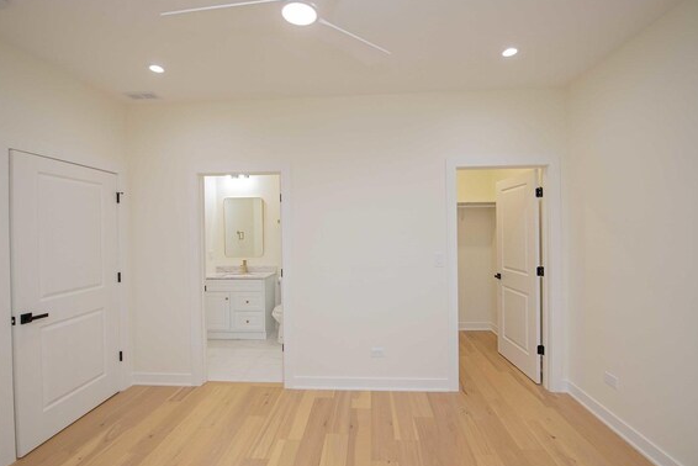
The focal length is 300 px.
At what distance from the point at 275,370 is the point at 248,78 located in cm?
287

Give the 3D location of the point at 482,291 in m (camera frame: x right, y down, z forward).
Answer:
(2.01, 0.88, 4.54)

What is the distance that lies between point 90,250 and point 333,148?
2289 millimetres

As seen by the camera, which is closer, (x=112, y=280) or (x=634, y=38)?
(x=634, y=38)

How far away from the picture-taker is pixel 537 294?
2854 millimetres

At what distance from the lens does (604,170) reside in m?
2.34

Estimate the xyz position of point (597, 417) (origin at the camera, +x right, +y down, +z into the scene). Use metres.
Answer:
(1.96, 1.45, 2.38)

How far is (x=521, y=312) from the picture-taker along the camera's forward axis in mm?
3110

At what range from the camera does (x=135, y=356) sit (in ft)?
9.85

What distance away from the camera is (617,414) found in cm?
222

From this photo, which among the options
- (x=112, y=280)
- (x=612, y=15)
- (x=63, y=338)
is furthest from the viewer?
(x=112, y=280)

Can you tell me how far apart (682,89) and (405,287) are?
7.31 feet

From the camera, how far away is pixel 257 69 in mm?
2390

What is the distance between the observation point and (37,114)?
220cm

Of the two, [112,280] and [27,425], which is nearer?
[27,425]

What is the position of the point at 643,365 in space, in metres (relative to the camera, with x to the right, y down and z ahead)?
(1.97, 0.89, 2.03)

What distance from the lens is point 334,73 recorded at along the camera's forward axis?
96.6 inches

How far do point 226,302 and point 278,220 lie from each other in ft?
4.69

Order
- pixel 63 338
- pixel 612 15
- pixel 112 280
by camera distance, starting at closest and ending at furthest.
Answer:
pixel 612 15
pixel 63 338
pixel 112 280

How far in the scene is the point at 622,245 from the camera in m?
2.19

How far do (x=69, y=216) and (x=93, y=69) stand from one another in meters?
1.16

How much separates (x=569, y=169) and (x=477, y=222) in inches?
73.1

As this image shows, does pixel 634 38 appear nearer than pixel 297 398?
Yes
